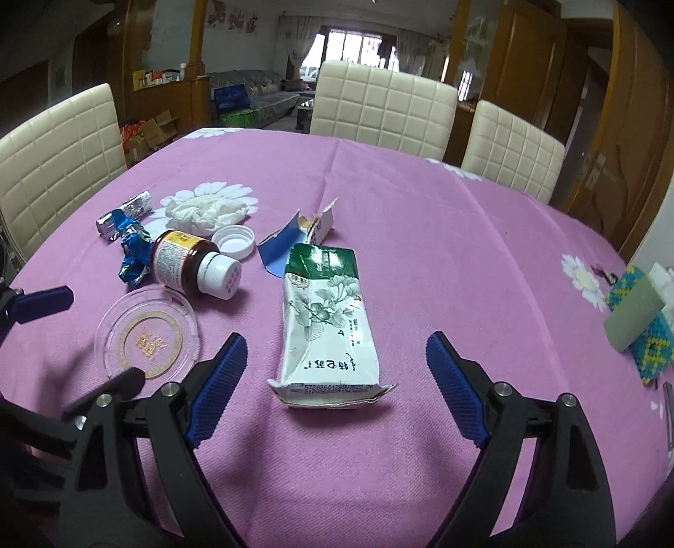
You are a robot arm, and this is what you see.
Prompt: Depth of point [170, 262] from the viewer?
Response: I'd say 6.1 in.

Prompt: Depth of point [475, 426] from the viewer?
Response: I'd say 2.4 in.

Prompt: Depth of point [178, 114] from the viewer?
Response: I'd say 65.5 in.

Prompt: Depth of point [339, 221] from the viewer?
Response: I'd say 11.1 in.

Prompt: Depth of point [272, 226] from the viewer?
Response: I'd say 10.3 in.

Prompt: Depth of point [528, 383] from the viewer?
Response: I'd say 6.4 in.

